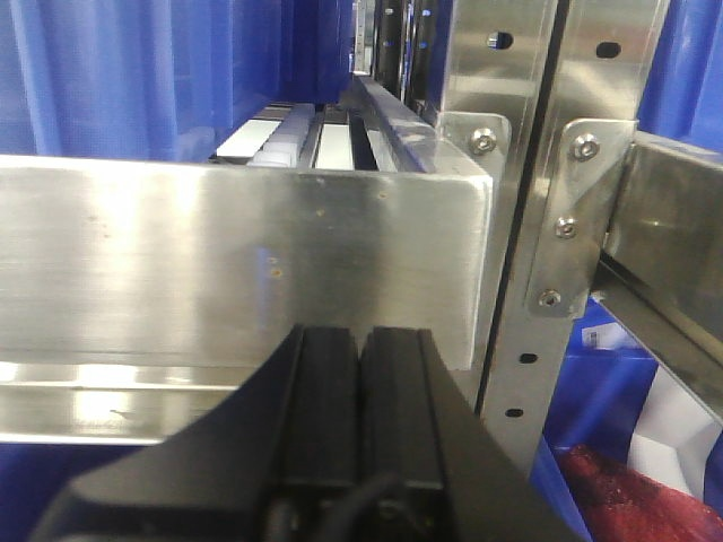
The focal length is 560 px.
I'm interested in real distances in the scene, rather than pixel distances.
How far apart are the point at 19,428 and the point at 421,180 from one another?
0.590ft

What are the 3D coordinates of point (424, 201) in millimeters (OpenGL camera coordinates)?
(25, 15, -182)

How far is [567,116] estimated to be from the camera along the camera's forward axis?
277 millimetres

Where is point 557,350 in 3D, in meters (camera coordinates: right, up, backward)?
(0.136, -0.068, -0.366)

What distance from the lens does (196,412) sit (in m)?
0.20

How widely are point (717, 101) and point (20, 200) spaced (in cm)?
38.3

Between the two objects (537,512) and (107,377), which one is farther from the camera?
(107,377)

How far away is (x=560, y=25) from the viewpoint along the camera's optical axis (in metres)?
0.28

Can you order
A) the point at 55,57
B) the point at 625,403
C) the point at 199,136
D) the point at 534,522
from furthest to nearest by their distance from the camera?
the point at 625,403, the point at 199,136, the point at 55,57, the point at 534,522

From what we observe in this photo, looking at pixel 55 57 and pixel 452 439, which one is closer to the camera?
pixel 452 439

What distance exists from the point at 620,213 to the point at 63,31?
281 millimetres

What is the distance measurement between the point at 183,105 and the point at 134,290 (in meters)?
0.09

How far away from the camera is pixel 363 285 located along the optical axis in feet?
0.60

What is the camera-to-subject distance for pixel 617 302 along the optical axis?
314 millimetres

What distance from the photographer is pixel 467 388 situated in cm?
38.0

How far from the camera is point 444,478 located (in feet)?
0.22

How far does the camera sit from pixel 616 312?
0.31 meters

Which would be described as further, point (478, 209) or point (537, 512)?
point (478, 209)

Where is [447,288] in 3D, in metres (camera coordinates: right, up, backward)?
(0.034, -0.015, -0.190)

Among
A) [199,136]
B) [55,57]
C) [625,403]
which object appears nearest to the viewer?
[55,57]

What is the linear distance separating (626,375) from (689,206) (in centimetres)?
68.7

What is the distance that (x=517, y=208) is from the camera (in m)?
0.32

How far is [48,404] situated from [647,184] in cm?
28.8
